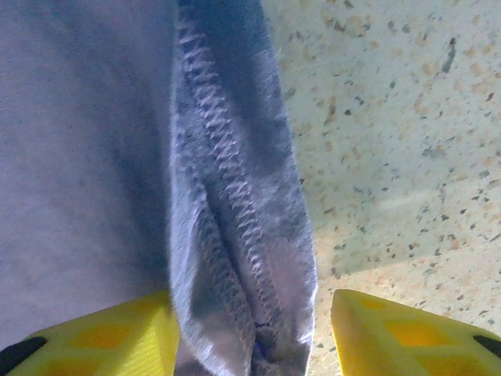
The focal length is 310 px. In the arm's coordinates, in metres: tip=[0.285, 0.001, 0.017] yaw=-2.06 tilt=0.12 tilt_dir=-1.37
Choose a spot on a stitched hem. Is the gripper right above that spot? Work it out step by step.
Stitched hem: at (236, 235)
Spot straight below the gripper: (255, 298)
Offset right in the picture ≈ -0.005 m
Offset up in the picture ≈ 0.022 m
Picture right, in the arm's axes = (cos(yaw), sin(yaw)) = (cos(-2.06), sin(-2.06)) = (-0.470, -0.883)
Picture up, in the arm's axes = (-sin(yaw), cos(yaw)) = (0.883, -0.470)
Move = offset right * picture right + offset up * picture up = -0.005 * (-0.470, -0.883) + 0.022 * (0.883, -0.470) = (0.022, -0.006) m
Goal = tip + move = (0.285, 0.001) + (0.022, -0.006) = (0.307, -0.005) m
Distance to move = sqrt(0.022^2 + (-0.006)^2) = 0.023 m
Lined up (within 0.02 m)? 0.023 >= 0.02, so no
